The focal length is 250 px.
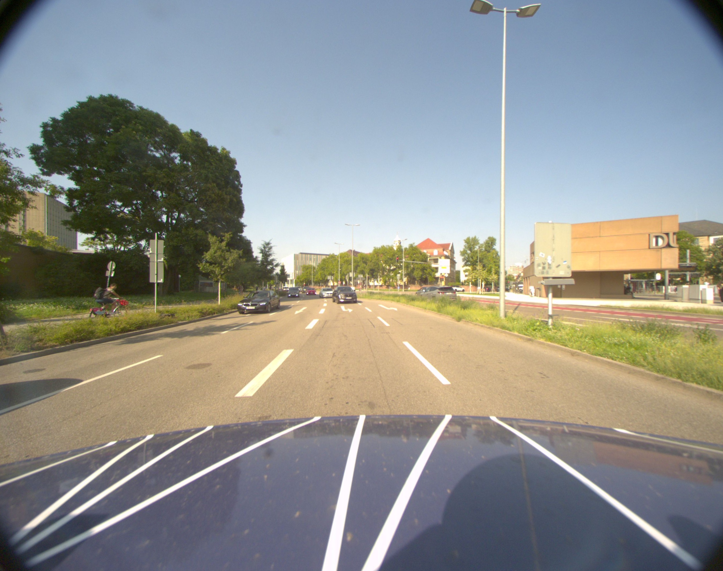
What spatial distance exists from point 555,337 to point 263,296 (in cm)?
1759

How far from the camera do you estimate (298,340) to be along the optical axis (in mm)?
8271

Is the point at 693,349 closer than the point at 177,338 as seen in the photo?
Yes

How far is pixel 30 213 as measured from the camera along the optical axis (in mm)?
6299

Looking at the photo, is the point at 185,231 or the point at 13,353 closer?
the point at 13,353

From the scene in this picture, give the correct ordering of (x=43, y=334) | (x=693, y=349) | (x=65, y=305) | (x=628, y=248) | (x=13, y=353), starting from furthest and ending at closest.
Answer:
(x=628, y=248), (x=65, y=305), (x=43, y=334), (x=13, y=353), (x=693, y=349)

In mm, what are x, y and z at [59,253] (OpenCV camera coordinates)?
(-31102, -3601, 26050)

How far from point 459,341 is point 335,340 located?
3.70m

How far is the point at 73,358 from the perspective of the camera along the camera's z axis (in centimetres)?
658

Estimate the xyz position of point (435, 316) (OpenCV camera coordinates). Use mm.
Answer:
(3750, 1445, 13040)

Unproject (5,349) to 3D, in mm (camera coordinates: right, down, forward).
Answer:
(-8577, 1463, 6101)

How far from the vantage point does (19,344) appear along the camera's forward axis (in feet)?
20.7

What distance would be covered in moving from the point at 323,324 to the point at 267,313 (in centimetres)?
627

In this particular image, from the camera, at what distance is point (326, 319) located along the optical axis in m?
13.3

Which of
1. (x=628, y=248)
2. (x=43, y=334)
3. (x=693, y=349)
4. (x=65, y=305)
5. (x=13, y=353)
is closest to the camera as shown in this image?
(x=693, y=349)

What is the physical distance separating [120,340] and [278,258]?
21959 mm

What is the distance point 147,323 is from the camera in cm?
1008

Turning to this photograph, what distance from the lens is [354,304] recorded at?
22.5m

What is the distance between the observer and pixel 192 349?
289 inches

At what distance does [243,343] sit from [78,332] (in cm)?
462

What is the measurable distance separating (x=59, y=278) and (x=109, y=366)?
28880 millimetres

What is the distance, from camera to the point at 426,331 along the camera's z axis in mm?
9035

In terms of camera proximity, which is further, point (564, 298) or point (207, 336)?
point (564, 298)
